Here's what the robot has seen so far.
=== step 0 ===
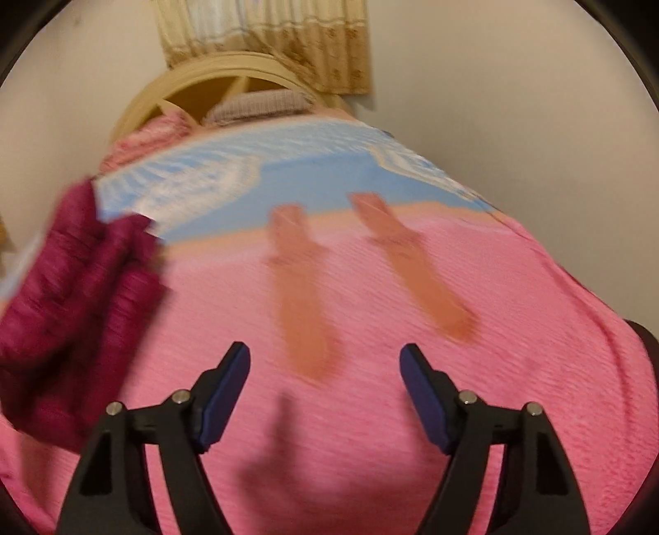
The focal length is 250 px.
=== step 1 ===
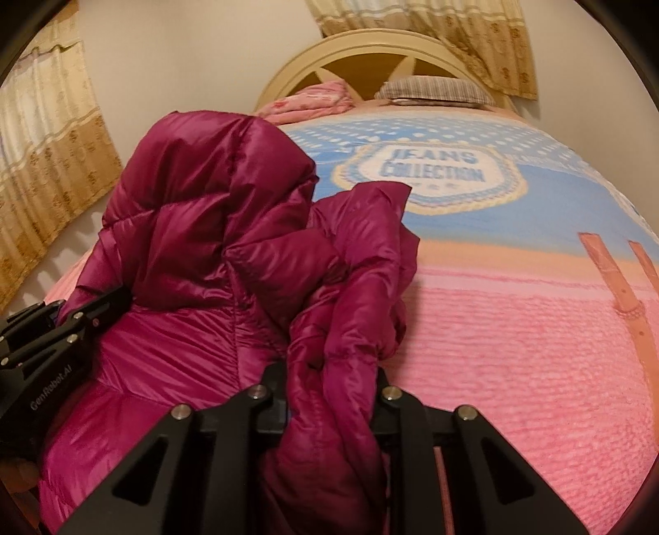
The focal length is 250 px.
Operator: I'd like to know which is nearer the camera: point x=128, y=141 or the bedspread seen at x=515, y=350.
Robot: The bedspread seen at x=515, y=350
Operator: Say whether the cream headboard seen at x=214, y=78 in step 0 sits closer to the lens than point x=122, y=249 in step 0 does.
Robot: Nope
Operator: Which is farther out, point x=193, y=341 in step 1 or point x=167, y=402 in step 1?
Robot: Point x=193, y=341 in step 1
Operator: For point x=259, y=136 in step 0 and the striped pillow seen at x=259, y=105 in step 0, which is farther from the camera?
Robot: The striped pillow seen at x=259, y=105 in step 0
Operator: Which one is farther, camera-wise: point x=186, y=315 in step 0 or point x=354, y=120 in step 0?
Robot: Point x=354, y=120 in step 0
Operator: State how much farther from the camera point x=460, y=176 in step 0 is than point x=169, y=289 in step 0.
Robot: 103.4 cm
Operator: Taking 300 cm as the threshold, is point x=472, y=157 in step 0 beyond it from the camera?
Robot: Nope
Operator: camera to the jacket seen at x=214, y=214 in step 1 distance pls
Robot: 11.2 cm
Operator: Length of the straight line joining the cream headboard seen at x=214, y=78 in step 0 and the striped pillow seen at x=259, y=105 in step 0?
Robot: 49.6 cm
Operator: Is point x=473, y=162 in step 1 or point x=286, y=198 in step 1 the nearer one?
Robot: Point x=286, y=198 in step 1
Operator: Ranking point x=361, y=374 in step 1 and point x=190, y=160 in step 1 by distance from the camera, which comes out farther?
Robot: Point x=190, y=160 in step 1
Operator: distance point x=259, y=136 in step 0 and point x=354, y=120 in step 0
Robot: 50.7 cm
